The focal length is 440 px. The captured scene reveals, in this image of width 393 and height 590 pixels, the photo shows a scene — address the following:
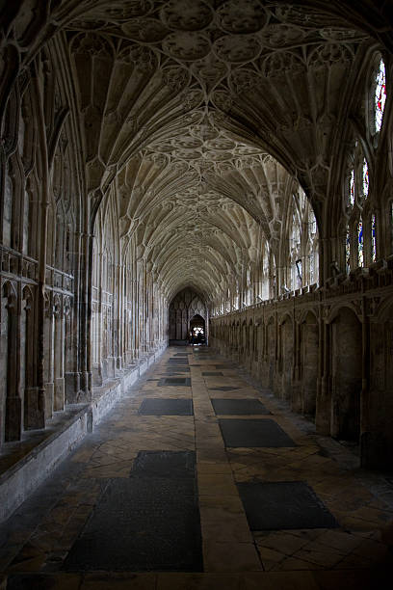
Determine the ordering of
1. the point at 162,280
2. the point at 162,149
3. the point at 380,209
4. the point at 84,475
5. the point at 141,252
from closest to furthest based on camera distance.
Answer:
the point at 84,475 → the point at 380,209 → the point at 162,149 → the point at 141,252 → the point at 162,280

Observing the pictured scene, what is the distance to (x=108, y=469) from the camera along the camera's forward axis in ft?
22.9

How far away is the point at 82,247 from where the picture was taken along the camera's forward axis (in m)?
10.8

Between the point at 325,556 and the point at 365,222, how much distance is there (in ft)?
20.8

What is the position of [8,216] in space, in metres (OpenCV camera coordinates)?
(-2.89, -1.21, 6.81)

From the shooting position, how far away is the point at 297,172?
36.9ft

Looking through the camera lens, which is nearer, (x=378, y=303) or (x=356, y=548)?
(x=356, y=548)

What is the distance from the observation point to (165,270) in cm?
3766

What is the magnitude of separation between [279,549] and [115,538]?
1710 millimetres

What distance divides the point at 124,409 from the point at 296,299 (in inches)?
222

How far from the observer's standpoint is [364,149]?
8695mm

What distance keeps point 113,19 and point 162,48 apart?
144cm

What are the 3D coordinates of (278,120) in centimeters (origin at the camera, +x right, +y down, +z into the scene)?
(204, -430, 1095)

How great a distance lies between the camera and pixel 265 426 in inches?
397

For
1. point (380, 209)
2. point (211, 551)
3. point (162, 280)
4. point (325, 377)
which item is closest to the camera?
point (211, 551)

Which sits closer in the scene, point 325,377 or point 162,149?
point 325,377

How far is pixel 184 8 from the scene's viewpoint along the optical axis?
307 inches

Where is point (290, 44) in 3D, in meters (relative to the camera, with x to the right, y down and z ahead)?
(1.87, -4.97, 8.80)

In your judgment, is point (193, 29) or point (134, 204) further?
point (134, 204)

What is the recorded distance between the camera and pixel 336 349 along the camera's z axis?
9500mm

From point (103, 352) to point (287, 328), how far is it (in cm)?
609

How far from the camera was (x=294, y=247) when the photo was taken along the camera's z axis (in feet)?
50.4

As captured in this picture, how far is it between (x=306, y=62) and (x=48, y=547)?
9654mm
